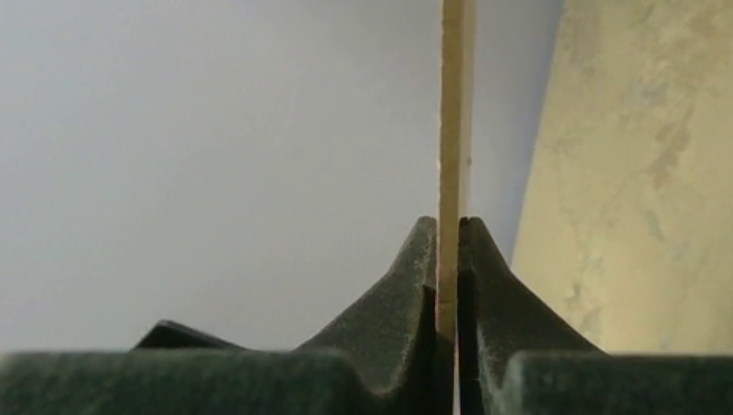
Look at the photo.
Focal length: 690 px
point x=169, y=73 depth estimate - 77 centimetres
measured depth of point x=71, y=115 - 77 centimetres
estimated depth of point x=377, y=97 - 79 centimetres
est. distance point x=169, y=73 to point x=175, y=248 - 20 centimetres
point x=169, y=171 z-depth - 80 centimetres
